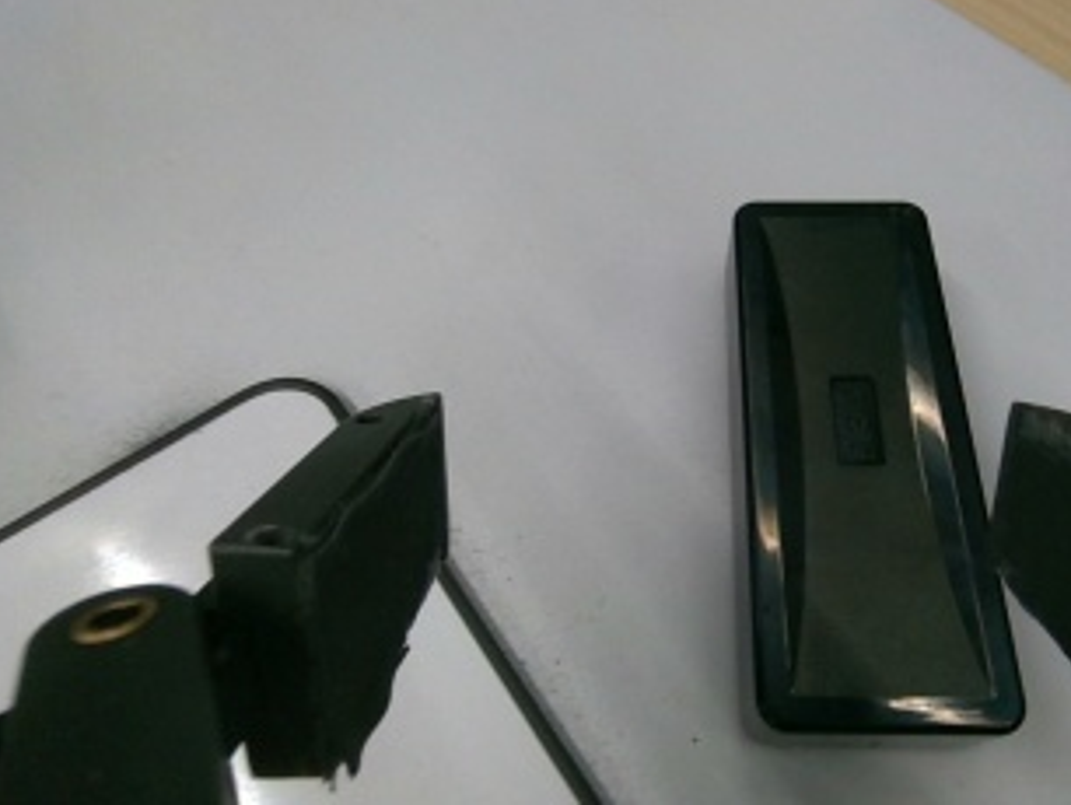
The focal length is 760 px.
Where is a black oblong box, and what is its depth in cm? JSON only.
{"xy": [883, 652], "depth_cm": 14.1}
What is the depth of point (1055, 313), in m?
0.207
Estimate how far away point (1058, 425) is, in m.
0.086
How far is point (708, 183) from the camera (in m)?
0.232
